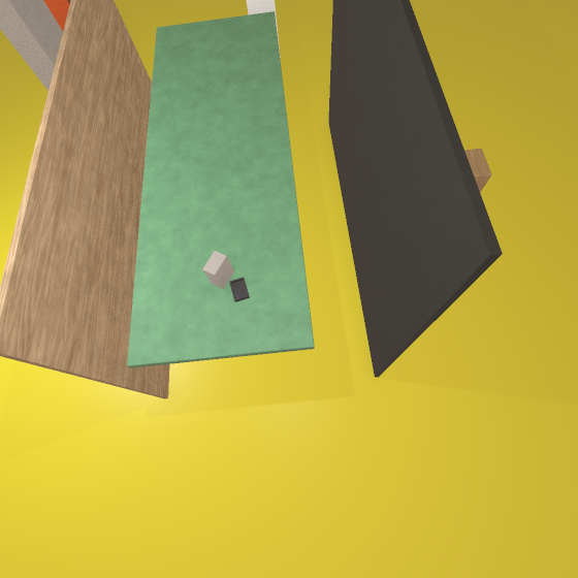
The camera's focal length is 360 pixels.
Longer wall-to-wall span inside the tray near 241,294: 61 mm
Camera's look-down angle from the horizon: 67 deg
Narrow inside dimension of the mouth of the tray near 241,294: 39 mm
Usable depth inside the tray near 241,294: 10 mm
